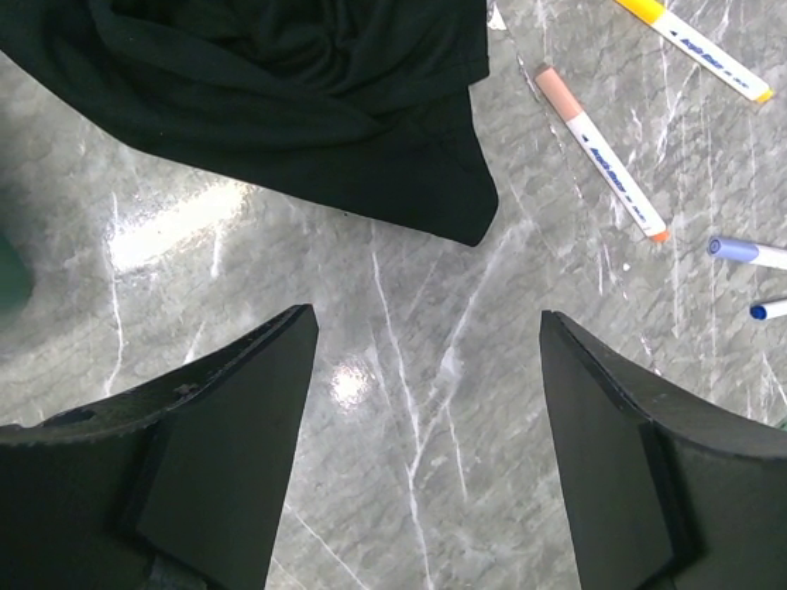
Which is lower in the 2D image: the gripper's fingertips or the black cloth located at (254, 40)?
the gripper's fingertips
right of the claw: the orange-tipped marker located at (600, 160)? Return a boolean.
true
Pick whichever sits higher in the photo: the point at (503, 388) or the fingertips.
the fingertips
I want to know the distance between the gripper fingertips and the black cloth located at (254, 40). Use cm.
15.7
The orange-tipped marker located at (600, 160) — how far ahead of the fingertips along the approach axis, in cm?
16.1
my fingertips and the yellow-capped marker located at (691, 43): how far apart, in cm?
27.2
